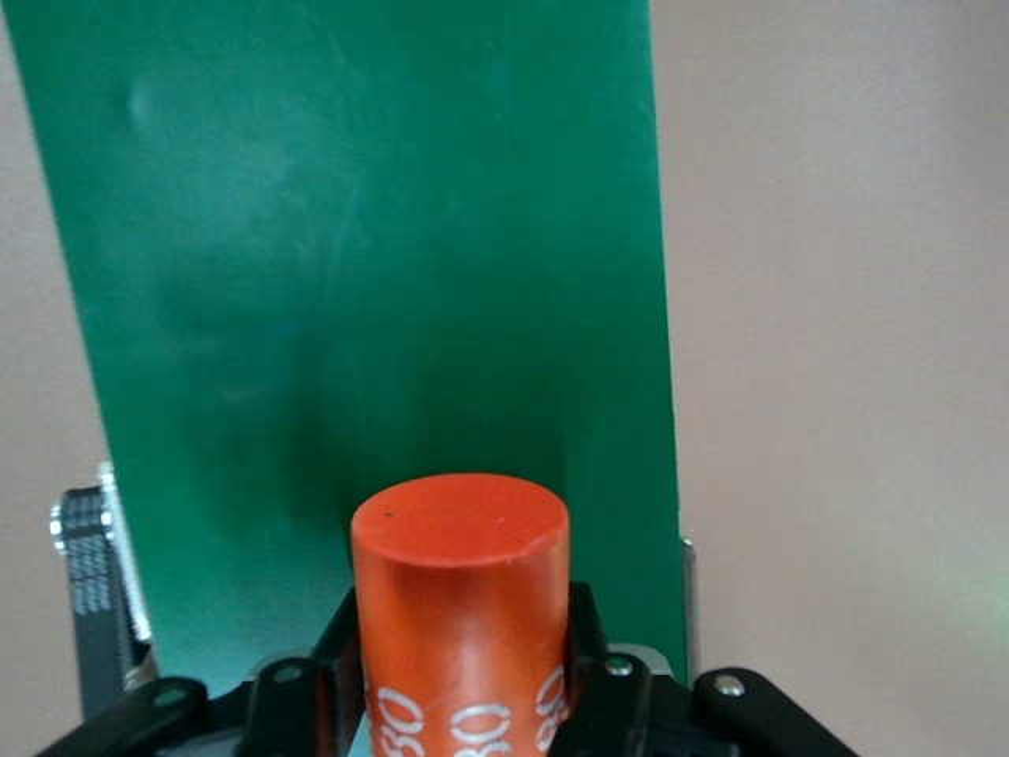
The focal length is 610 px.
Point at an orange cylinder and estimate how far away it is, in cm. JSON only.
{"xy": [461, 552], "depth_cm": 11.3}
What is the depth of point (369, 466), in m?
0.16
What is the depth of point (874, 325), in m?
0.29
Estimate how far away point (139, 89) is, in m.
0.14
